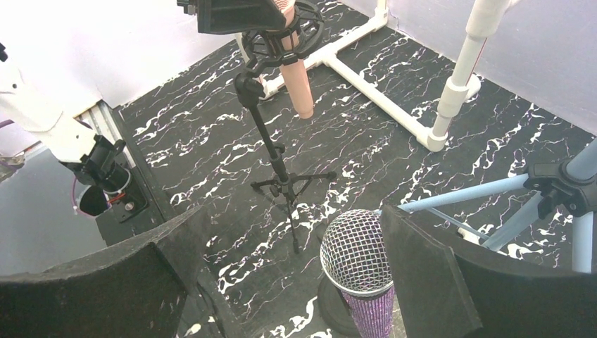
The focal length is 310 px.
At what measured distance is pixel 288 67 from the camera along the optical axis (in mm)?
383

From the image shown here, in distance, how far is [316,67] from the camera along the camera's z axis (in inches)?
30.60

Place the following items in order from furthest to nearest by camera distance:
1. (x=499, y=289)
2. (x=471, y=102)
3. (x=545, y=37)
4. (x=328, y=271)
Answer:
(x=471, y=102) → (x=545, y=37) → (x=328, y=271) → (x=499, y=289)

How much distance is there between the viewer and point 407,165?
59.1 cm

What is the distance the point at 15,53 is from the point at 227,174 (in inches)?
21.94

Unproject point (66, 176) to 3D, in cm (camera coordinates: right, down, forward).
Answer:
(-56.6, 1.0, 73.5)

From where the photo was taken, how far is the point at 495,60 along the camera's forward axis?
63.1 centimetres

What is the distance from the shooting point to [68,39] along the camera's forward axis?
0.719m

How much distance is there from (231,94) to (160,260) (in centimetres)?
73.5

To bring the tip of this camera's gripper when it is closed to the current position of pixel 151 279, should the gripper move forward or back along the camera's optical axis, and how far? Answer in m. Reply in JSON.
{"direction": "back", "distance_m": 0.059}

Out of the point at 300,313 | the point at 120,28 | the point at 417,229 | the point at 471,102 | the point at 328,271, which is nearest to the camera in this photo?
the point at 417,229

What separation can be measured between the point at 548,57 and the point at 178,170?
76.5 centimetres

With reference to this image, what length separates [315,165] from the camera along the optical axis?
628mm

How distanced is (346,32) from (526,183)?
67.3 cm

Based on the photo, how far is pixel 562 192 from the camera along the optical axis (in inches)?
10.53

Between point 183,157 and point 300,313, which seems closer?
point 300,313

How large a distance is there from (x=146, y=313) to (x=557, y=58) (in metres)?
0.720

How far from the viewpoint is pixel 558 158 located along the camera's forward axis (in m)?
0.547

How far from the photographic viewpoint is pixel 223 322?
50.4 cm

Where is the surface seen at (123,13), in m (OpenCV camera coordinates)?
(-0.436, -0.393, 0.749)

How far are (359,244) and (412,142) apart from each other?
49.9 centimetres

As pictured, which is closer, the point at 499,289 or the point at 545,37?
the point at 499,289

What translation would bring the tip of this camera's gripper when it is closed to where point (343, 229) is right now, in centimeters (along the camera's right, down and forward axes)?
(2.7, 1.4, 2.8)

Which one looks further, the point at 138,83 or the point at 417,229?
the point at 138,83

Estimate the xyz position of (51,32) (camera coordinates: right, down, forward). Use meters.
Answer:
(-0.569, -0.320, 0.694)

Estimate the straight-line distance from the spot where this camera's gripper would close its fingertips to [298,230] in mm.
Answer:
422

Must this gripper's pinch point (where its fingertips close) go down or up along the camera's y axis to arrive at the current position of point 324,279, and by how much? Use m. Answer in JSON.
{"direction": "down", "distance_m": 0.159}
